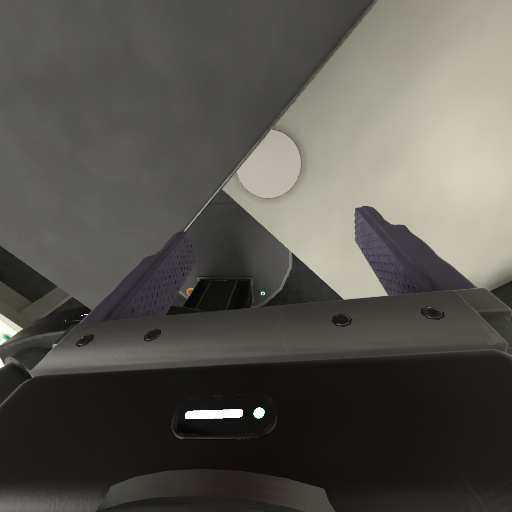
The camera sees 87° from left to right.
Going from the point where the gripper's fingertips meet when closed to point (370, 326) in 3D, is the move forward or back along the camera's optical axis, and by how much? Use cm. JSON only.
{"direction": "back", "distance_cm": 12.2}

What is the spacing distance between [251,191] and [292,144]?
0.284 feet

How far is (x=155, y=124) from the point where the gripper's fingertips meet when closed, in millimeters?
180

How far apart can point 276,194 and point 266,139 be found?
77mm

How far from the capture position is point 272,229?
42.8 centimetres

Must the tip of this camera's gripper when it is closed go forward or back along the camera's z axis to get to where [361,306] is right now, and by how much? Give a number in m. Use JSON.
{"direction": "back", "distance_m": 0.115}

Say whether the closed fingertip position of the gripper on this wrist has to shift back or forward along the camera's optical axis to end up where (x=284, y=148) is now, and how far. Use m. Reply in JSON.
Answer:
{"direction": "forward", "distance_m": 0.190}

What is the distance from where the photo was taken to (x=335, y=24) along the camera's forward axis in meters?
0.221

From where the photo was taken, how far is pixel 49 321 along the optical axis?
0.483 meters

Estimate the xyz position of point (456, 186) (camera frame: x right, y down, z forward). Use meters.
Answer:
(0.277, -0.096, 0.374)

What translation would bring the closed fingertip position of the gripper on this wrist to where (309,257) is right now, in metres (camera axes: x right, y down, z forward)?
(0.077, 0.016, 0.255)

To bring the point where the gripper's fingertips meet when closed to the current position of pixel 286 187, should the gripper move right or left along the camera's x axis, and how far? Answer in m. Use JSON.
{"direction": "right", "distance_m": 0.035}

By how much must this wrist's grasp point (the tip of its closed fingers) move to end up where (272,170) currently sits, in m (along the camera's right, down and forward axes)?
(0.014, -0.109, 0.203)

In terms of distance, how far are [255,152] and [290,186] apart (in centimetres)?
6.9

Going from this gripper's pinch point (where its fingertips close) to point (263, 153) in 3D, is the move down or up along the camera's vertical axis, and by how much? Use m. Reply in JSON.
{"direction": "up", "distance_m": 0.130}

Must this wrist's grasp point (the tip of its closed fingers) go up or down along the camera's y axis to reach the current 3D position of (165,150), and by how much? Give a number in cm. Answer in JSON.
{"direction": "up", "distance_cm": 9.4}

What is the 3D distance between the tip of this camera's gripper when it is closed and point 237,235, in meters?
0.914

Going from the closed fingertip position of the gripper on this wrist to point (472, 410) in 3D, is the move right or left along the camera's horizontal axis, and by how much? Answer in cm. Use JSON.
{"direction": "right", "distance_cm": 2.4}

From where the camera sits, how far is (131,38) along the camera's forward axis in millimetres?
241

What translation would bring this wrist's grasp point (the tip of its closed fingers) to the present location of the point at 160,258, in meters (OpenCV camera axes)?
(-0.063, 0.015, -0.033)
